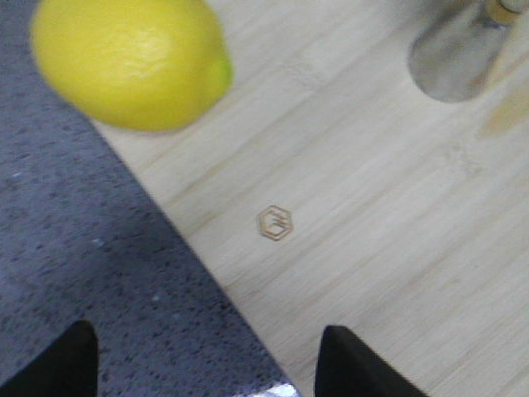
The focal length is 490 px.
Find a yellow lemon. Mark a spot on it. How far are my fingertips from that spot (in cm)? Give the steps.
Where the fingertips would meet: at (209, 358), depth ≈ 11.6 cm
Yellow lemon: at (138, 64), depth ≈ 18.7 cm
Forward = object depth - fingertip depth = 18.7 - 11.6 = 7.1 cm
Right of the fingertips ≈ -2.7 cm
Down from the fingertips ≈ -9.2 cm
Straight-line distance = √(forward² + right² + down²) = √(7.1² + (-2.7)² + (-9.2)²) = 11.9 cm
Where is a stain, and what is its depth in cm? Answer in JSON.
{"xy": [510, 113], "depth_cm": 24.9}
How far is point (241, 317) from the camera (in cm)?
24.8
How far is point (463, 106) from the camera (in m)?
0.249
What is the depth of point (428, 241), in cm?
23.8
